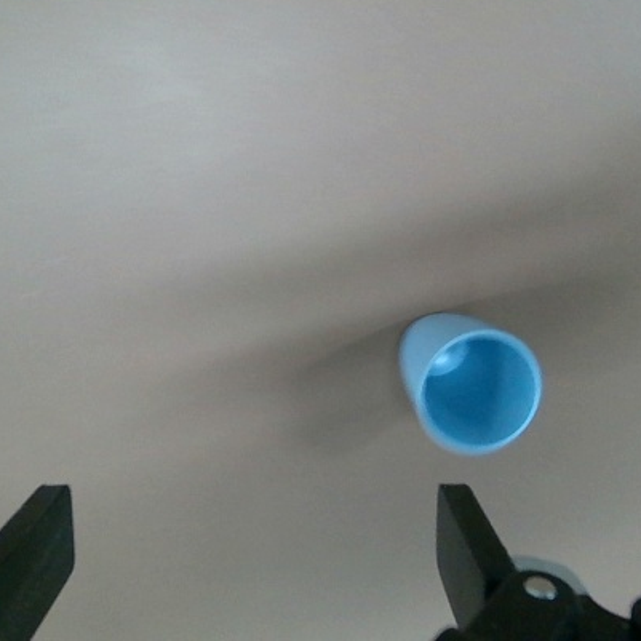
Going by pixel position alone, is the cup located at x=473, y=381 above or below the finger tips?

Above

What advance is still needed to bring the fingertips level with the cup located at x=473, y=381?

28.0 cm

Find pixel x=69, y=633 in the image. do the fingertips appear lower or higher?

Higher

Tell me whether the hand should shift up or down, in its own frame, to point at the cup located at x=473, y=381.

Down

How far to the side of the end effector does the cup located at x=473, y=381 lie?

Right by 13.8 cm

